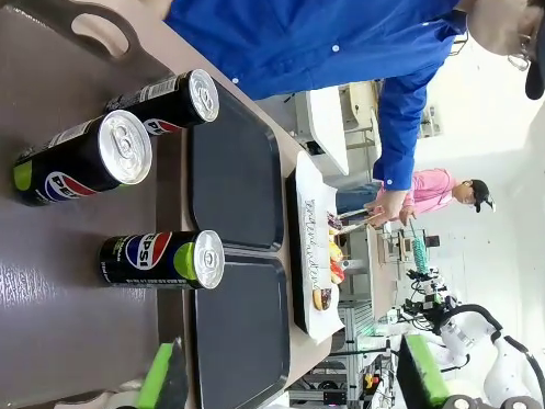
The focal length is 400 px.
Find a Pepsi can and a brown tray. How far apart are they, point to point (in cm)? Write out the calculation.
Pepsi can: pixel (170, 259), depth: about 31.7 cm
Brown tray: pixel (41, 336), depth: about 28.4 cm
Offset in the image plane: about 12.9 cm
Depth offset = 31.7 - 28.4 = 3.3 cm
Total distance = sqrt(offset in the image plane^2 + depth offset^2) = sqrt(12.9^2 + 3.3^2) = 13.3 cm
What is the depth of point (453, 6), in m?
0.586
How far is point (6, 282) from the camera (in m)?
0.262
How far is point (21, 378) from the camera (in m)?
0.256
